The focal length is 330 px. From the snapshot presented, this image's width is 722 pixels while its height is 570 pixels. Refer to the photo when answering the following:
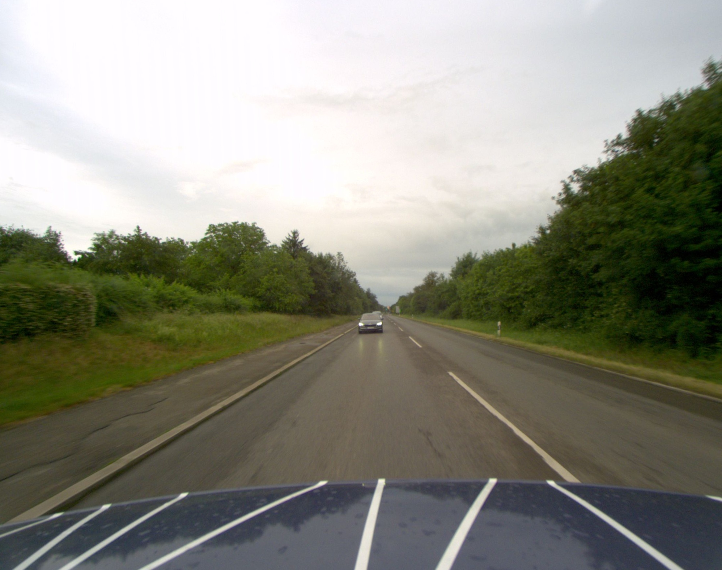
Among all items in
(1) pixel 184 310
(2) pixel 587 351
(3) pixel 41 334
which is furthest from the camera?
(1) pixel 184 310

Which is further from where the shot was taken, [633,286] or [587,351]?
[587,351]

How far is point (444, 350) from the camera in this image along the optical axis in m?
13.6

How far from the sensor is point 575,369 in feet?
31.2

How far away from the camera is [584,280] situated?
1675 centimetres

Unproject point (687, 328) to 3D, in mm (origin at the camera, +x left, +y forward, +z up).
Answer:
(-9875, 9203, -1300)

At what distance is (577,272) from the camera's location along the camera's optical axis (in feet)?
53.7

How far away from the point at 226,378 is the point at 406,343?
401 inches

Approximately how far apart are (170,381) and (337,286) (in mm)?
43258

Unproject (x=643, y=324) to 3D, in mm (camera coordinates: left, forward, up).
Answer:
(-10606, 11554, -1462)

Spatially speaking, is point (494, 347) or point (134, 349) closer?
point (134, 349)

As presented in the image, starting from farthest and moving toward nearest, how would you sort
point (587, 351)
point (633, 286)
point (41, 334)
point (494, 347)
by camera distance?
point (494, 347) > point (587, 351) > point (633, 286) > point (41, 334)

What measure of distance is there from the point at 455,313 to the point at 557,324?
29507 mm

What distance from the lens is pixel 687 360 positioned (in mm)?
9552

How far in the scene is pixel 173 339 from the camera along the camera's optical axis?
1282 cm

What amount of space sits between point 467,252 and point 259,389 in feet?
192

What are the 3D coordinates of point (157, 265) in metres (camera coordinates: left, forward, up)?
(16.31, 28.12, 1.47)

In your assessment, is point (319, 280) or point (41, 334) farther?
point (319, 280)

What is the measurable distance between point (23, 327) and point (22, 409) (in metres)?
4.71

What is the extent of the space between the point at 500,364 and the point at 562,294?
1036 cm

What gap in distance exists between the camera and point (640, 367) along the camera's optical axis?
998 cm

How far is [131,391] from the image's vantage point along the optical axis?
21.7 feet

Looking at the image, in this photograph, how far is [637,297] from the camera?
1146 cm
